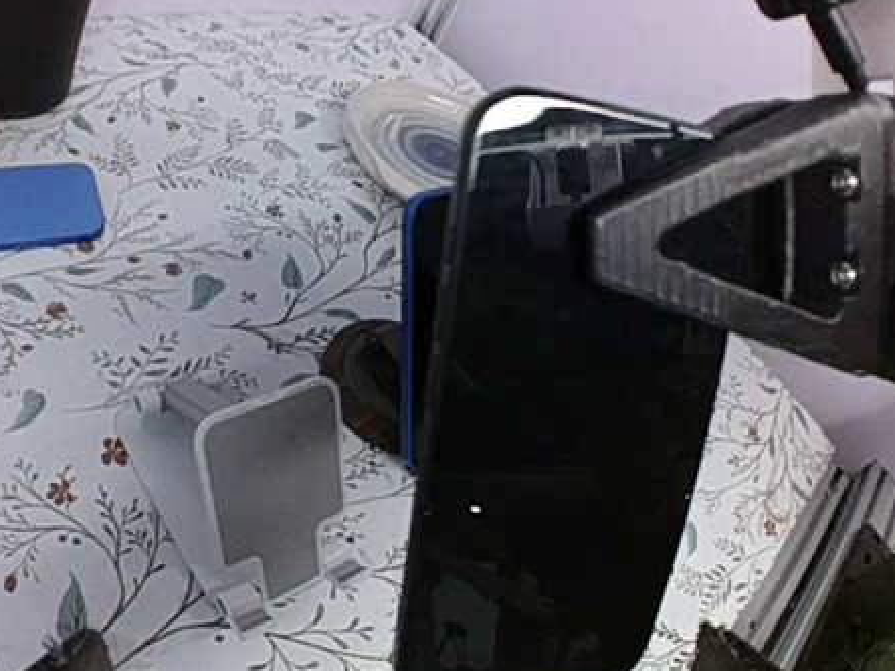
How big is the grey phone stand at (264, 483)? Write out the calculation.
Physical size ≈ 10.1 cm
Endpoints: (209, 384), (317, 576)
Size in pixels = sqrt((317 - 209)^2 + (576 - 384)^2) = 220 px
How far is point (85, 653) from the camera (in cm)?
8.5
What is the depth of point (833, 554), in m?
0.45
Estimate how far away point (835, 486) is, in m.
0.53
